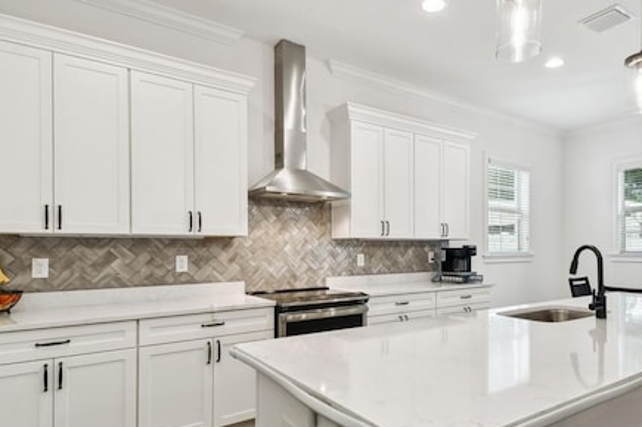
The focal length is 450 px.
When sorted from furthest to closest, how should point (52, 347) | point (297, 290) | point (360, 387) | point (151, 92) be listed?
point (297, 290), point (151, 92), point (52, 347), point (360, 387)

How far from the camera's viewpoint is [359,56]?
4.13 meters

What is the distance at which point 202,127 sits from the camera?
3.33 m

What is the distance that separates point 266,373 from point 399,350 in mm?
481

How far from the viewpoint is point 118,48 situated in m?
3.05

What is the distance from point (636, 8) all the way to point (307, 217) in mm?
2987

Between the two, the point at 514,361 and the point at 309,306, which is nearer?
the point at 514,361

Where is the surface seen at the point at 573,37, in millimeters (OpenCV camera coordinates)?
(2060, -1432, 3507)

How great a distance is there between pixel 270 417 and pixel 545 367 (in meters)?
0.96

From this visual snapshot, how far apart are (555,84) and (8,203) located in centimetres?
473

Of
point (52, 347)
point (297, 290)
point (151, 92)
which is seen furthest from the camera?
point (297, 290)

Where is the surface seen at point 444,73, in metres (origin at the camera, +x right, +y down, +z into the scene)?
(1.24, -1.38, 4.41)

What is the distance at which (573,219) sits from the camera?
20.1 feet

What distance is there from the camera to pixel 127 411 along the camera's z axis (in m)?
2.69

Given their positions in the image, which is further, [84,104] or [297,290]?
[297,290]

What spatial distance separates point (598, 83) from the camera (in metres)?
4.42

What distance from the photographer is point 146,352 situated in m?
2.76

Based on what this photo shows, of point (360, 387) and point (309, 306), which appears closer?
point (360, 387)

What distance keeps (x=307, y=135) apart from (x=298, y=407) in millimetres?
3054

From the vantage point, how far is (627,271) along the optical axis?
5.39 meters

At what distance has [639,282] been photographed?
17.3 ft

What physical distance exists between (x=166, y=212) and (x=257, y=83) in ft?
4.61

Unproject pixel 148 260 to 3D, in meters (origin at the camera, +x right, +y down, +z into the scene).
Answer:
(-1.20, 0.34, 3.37)
